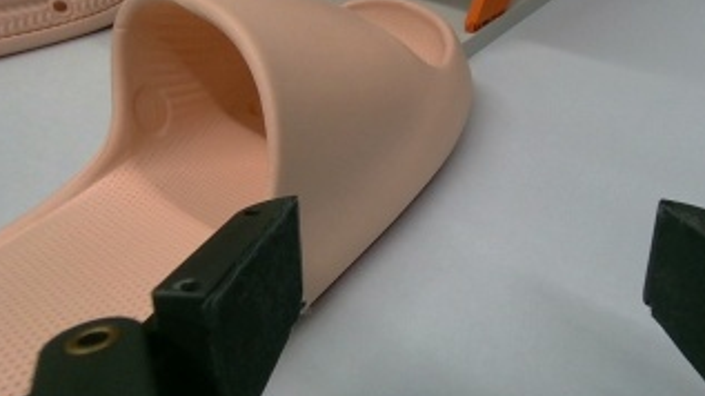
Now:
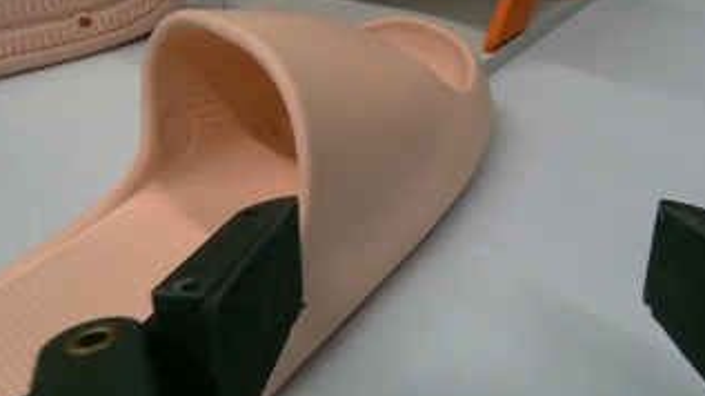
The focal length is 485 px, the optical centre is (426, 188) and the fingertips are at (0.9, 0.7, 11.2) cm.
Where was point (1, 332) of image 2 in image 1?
out of view
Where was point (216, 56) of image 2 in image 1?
[188, 33]
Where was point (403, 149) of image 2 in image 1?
[377, 126]
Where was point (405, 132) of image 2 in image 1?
[379, 108]
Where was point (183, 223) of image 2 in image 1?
[156, 201]
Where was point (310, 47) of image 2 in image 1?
[283, 24]
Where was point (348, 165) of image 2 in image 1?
[319, 142]
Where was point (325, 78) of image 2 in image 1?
[298, 55]
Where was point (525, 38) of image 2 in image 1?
[507, 19]
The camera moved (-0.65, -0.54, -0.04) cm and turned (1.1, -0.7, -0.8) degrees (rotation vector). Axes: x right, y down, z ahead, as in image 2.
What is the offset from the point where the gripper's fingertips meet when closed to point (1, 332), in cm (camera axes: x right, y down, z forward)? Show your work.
Match in image 1: out of view, so can't triangulate
Depth by eye ≈ 13.2 cm
Right of the camera ≈ -11.7 cm
Down from the camera ≈ 4.0 cm
From the fingertips = (right, down, depth) − fingertips = (-11.7, 4.0, 13.2) − (0.9, 0.7, 11.2) = (-12.6, 3.3, 2.0) cm
Would the fingertips close on that exact spot? no
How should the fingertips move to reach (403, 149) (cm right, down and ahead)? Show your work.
Match in image 1: (377, 126)
Lens distortion: small
Without the rotation = (377, 126) rotated by (-1.1, 0.7, 0.8) degrees = (384, 135)
Shift in x = 384 − 403 = -19 px
Pixels from centre = 384 − 426 = -42 px
Depth = (focal length × move right − pixels from centre × move ahead) ÷ shift = (485 × (-0.65) − (-42) × (-0.04)) ÷ (-19) = (-315.25 − 1.68) ÷ (-19) = -316.93 ÷ (-19) = 16.7 cm
Right of the camera = (x − centre x) × depth ÷ focal length = (403 − 426) × 16.7 ÷ 485 = -0.8 cm
Down from the camera = (y − centre y) × depth ÷ focal length = (149 − 188) × 16.7 ÷ 485 = -1.3 cm
From the fingertips = (right, down, depth) − fingertips = (-0.8, -1.3, 16.7) − (0.9, 0.7, 11.2) = (-1.7, -2.0, 5.5) cm
Would the fingertips close on that exact spot? no
